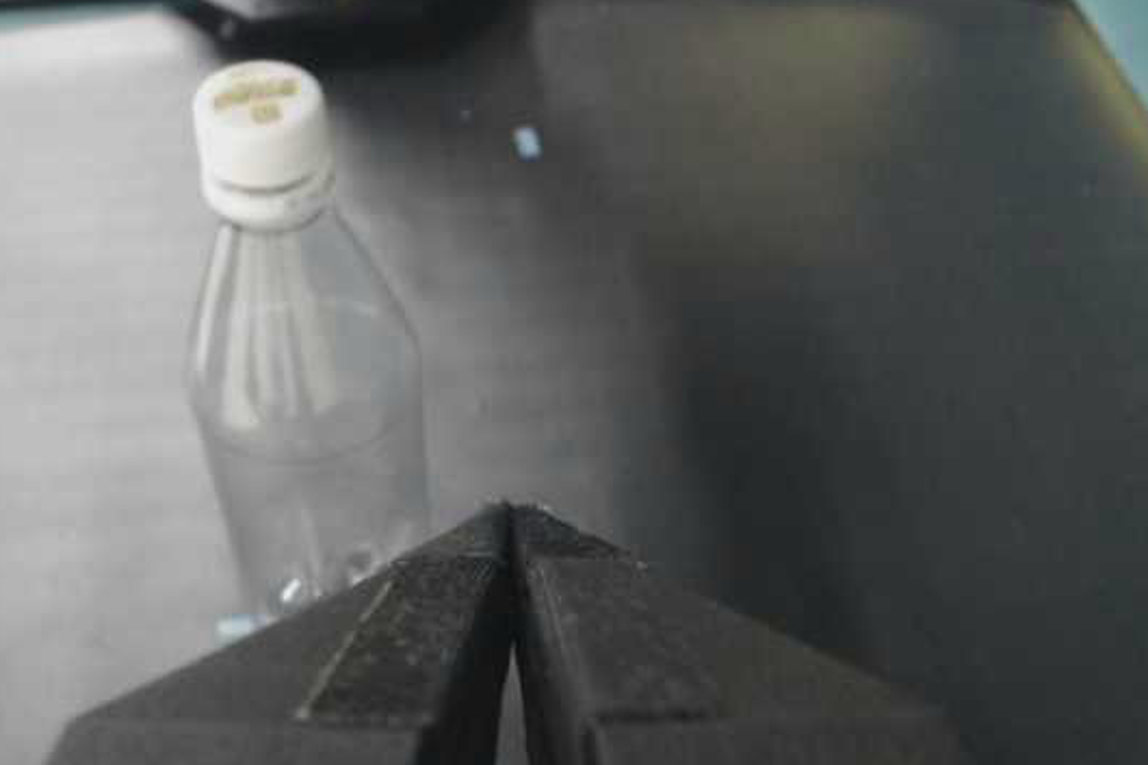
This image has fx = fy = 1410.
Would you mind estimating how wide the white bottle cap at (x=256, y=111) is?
Something like 3.2 centimetres.
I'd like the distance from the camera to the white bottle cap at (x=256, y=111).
Its depth is about 33.7 centimetres.
